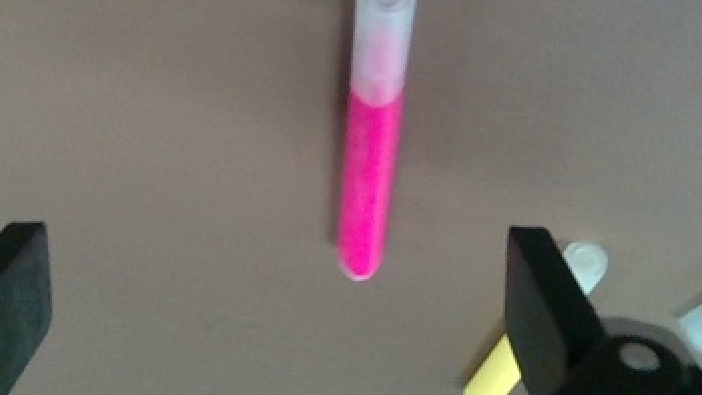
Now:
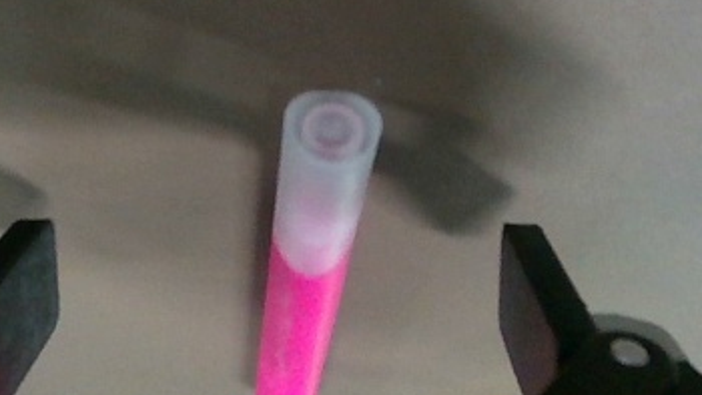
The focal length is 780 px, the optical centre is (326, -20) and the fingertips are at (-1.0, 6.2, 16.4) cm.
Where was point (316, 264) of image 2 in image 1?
[381, 96]
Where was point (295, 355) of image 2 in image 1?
[370, 185]
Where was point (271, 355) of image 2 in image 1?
[350, 189]
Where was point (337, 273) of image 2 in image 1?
[398, 102]
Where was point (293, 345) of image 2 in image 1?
[368, 175]
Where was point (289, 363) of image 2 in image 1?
[365, 194]
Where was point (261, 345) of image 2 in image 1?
[342, 183]
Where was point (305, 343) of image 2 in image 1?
[376, 174]
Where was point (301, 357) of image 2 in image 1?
[374, 188]
